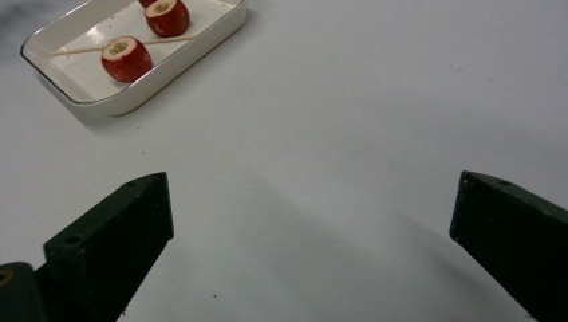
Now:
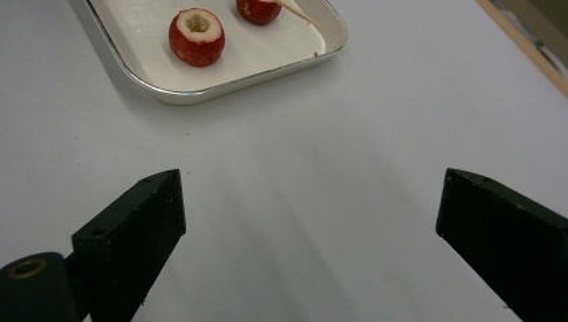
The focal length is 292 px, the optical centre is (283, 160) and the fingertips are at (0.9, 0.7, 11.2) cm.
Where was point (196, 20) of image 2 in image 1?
[118, 47]
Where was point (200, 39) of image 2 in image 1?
[120, 55]
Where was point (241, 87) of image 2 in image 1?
[175, 76]
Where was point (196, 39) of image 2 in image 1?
[117, 57]
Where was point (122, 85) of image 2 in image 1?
[82, 116]
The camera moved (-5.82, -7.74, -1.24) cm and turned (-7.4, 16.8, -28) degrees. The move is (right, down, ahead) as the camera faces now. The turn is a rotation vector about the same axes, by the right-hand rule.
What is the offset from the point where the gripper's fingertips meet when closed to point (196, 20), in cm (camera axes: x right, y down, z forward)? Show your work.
In image 1: (118, 47)
Lens distortion: small
Corrected for the turn = (118, 47) rotated by (7.4, -16.8, 28) degrees = (76, -142)
Shift in y = -142 - 20 = -162 px
Pixels from centre = -142 - 160 = -302 px
Depth = (focal length × move down - pixels from centre × move ahead) / shift = (292 × (-7.74) - (-302) × (-1.24)) / (-162) = (-2260.08 - 374.48) / (-162) = -2634.56 / (-162) = 16.3 cm
Right of the camera = (x - centre x) × depth / focal length = (196 - 283) × 16.3 / 292 = -4.9 cm
Down from the camera = (y - centre y) × depth / focal length = (20 - 160) × 16.3 / 292 = -7.8 cm
From the fingertips = (right, down, depth) - fingertips = (-4.9, -7.8, 16.3) - (0.9, 0.7, 11.2) = (-5.8, -8.5, 5.1) cm
Between the fingers? no
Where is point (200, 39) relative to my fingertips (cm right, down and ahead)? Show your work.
In image 1: (120, 55)
Lens distortion: small
Corrected for the turn = (120, 55) rotated by (7.4, -16.8, 28) degrees = (74, -130)
Shift in y = -130 - 39 = -169 px
Pixels from centre = -130 - 160 = -290 px
Depth = (focal length × move down - pixels from centre × move ahead) / shift = (292 × (-7.74) - (-290) × (-1.24)) / (-169) = (-2260.08 - 359.6) / (-169) = -2619.68 / (-169) = 15.5 cm
Right of the camera = (x - centre x) × depth / focal length = (200 - 283) × 15.5 / 292 = -4.4 cm
Down from the camera = (y - centre y) × depth / focal length = (39 - 160) × 15.5 / 292 = -6.4 cm
From the fingertips = (right, down, depth) - fingertips = (-4.4, -6.4, 15.5) - (0.9, 0.7, 11.2) = (-5.3, -7.1, 4.3) cm
Between the fingers? no
